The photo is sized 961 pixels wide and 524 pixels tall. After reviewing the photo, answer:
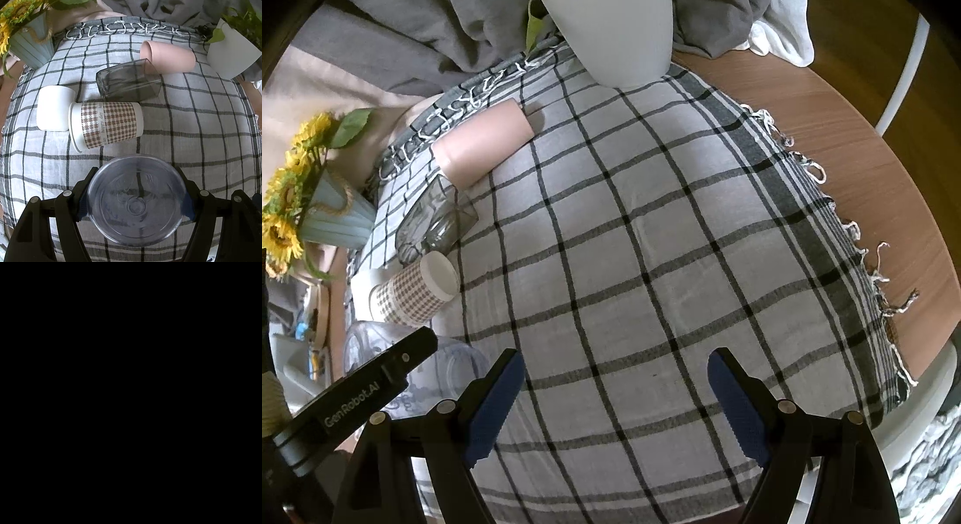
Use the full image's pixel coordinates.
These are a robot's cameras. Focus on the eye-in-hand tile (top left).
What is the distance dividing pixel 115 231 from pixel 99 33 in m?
0.454

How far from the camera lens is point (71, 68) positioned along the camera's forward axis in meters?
0.250

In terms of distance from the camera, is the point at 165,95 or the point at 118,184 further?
the point at 165,95

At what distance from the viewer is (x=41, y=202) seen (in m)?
0.061

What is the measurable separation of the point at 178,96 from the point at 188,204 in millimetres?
206

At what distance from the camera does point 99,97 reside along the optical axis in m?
0.222

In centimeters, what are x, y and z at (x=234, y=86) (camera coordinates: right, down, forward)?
(29.7, -13.5, 24.7)

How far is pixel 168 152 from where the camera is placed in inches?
7.54

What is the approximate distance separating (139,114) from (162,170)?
9.1 cm

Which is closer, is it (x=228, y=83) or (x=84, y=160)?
(x=84, y=160)

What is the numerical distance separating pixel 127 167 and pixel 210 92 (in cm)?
26.7

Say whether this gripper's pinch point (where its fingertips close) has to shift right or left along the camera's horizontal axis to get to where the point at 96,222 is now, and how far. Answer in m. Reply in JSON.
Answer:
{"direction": "left", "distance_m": 0.029}

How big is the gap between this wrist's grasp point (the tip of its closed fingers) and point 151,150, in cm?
7.0

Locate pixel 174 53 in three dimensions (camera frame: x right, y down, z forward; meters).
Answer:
(0.079, -0.147, 0.190)

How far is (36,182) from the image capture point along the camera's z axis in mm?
168

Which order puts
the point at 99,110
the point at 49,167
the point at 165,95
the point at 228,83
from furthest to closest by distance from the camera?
the point at 228,83
the point at 165,95
the point at 49,167
the point at 99,110

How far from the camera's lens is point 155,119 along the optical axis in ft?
0.686

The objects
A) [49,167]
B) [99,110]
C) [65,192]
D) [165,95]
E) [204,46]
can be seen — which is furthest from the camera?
[204,46]

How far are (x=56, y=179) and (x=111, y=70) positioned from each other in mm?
202

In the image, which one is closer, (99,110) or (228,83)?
(99,110)

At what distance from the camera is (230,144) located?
0.639ft

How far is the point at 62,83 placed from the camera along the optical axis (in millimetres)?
235

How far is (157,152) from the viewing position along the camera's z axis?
0.191 meters

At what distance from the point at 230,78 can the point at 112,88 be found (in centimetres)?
34.5

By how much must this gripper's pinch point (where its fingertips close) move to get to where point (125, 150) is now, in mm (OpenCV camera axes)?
(-13, -11, 63)

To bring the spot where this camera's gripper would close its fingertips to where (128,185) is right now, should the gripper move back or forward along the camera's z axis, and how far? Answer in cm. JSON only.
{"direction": "back", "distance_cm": 5.1}

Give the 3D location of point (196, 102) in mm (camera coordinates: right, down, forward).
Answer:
(133, -61, 224)
